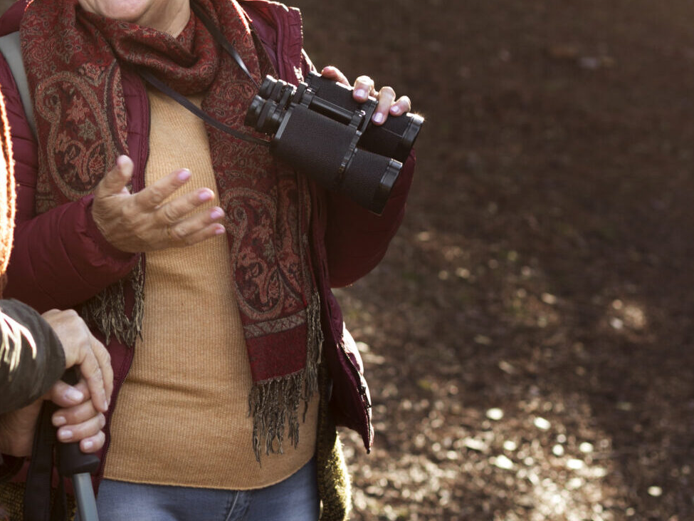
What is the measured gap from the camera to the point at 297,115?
2217 millimetres

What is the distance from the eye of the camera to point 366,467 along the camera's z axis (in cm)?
525

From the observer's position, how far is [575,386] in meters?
6.12

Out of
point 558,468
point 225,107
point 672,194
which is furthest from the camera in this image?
point 672,194

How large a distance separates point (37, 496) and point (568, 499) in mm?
3409

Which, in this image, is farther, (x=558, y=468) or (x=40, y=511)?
(x=558, y=468)

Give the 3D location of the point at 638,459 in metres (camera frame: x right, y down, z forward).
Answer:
(1.14, 0.78, 5.58)

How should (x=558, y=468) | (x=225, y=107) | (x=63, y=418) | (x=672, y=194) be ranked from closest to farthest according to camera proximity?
(x=63, y=418), (x=225, y=107), (x=558, y=468), (x=672, y=194)

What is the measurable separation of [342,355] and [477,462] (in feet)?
10.1

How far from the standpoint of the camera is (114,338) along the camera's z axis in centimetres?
219

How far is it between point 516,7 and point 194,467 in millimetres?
9612

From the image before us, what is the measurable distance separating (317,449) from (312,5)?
8.22m

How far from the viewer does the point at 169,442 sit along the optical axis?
2237mm

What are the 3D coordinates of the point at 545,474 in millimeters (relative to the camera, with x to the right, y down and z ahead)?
(751, 819, 5379)

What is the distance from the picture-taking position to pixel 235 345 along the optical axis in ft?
7.60

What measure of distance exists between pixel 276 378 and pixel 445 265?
15.9 feet

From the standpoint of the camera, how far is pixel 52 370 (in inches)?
69.2

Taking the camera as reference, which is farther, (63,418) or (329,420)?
(329,420)

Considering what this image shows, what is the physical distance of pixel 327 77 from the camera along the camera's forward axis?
2.32 m

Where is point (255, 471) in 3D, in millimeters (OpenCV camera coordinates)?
(-159, 359, 2309)

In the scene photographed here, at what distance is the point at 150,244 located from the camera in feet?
6.72

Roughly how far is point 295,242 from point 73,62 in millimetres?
503

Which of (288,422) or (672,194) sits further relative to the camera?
(672,194)
